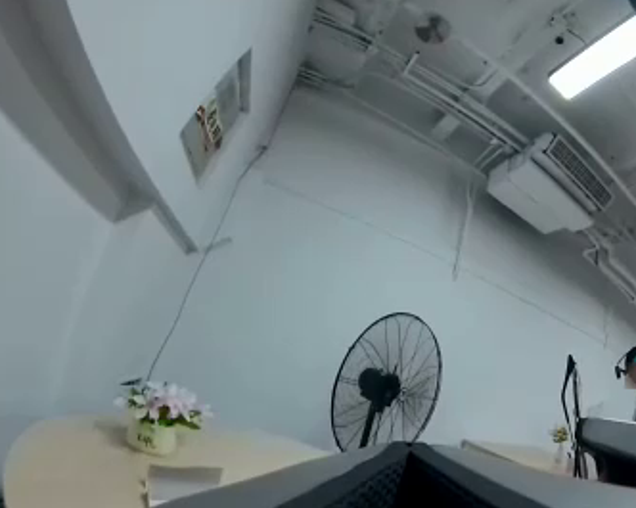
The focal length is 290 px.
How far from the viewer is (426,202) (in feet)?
8.212

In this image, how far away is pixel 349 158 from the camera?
96.59 inches

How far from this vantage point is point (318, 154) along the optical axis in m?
2.406

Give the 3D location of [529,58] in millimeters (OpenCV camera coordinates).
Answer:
(1371, -1480, 1517)

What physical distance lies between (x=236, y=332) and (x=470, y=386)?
77.91 inches

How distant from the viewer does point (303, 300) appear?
2.069m

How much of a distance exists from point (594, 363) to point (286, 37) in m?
4.717

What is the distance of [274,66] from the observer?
176.9 centimetres

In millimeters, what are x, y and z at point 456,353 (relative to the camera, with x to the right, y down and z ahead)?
(1172, 859, 2171)

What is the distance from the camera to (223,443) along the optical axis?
2.928 ft

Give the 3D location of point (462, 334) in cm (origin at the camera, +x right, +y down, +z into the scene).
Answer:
(125.0, 70.2, 223.0)

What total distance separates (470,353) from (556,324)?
1362mm

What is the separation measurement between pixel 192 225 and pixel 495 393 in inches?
109.38

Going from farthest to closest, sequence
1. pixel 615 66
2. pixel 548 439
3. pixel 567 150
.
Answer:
pixel 548 439, pixel 567 150, pixel 615 66

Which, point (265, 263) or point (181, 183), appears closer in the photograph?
point (181, 183)

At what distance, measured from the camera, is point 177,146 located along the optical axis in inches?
45.78

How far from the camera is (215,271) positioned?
200.2 cm

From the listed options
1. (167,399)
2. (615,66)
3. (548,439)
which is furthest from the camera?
(548,439)

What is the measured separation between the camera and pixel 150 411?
62.2cm

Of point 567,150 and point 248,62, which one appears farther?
point 567,150

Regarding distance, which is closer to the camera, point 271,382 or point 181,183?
point 181,183

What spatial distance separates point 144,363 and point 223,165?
1.248 metres

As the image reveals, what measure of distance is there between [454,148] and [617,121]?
1.577 metres
